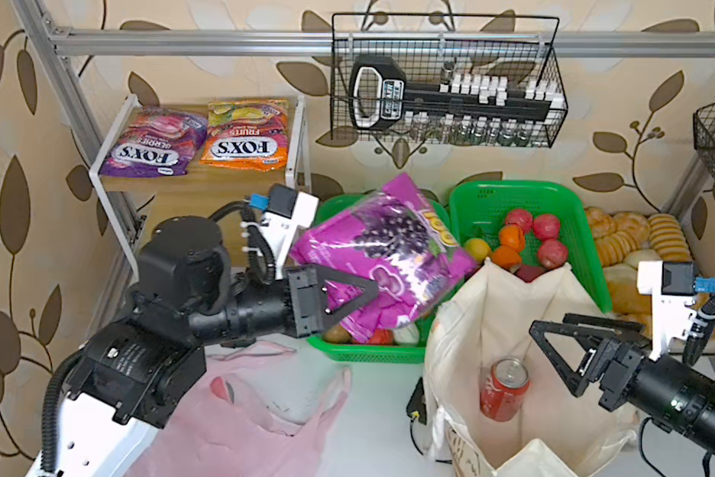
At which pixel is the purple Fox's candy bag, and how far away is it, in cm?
(147, 143), 84.4 cm
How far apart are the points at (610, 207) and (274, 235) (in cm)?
91.7
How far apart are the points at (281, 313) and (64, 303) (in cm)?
66.5
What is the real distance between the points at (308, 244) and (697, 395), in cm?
37.3
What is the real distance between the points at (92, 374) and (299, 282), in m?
0.183
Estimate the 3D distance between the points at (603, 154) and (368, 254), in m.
0.772
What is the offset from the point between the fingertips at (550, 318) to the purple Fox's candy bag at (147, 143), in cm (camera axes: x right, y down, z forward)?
-51.9, -24.5, 25.8
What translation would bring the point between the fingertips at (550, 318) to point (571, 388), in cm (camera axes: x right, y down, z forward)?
-0.7, 5.8, -7.7
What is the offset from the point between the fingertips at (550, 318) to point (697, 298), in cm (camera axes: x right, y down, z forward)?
10.7, -2.3, -7.7
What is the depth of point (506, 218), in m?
1.175
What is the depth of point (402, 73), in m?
0.828
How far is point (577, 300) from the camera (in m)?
0.761
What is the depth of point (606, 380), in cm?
54.5
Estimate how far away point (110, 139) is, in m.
0.852
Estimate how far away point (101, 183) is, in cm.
81.5
